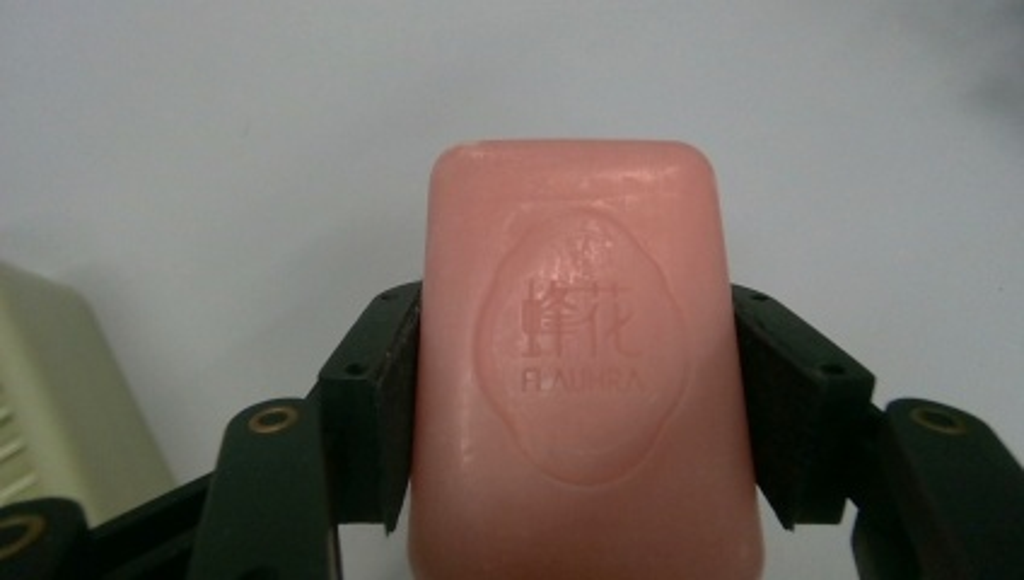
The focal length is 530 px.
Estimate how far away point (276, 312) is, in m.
0.155
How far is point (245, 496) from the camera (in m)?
0.053
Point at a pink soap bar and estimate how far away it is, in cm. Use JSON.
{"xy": [585, 472], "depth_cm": 6.9}
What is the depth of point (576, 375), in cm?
7.2
